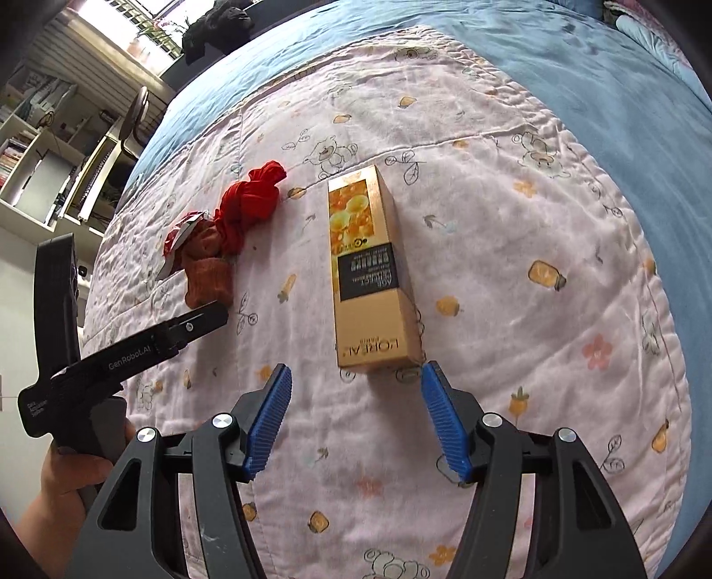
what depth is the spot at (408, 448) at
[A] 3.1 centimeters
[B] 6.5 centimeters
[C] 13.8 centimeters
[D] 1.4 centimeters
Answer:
C
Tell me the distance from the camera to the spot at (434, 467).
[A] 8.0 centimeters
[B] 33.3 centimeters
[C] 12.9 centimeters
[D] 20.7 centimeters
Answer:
C
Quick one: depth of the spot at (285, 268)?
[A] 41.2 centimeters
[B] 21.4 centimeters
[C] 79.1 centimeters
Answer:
B
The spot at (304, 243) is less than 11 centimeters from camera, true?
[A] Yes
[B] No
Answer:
B
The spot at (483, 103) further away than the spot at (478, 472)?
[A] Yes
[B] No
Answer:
A
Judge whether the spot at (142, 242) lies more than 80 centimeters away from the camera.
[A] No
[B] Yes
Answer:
A
